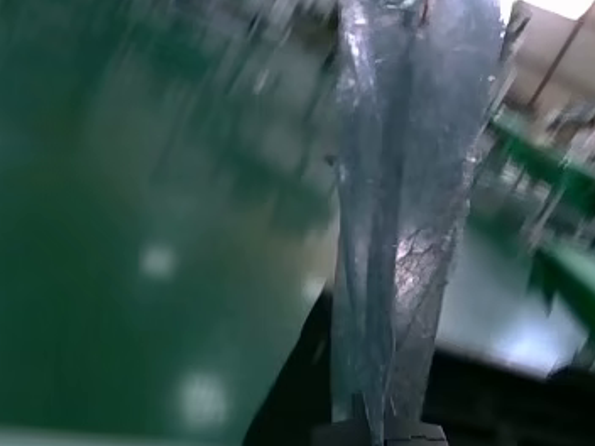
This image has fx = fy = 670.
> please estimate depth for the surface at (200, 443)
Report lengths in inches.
64.1 in
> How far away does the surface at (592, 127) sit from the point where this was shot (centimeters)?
573.3 cm
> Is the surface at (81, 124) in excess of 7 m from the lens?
no
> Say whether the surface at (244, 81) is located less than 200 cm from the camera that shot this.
no
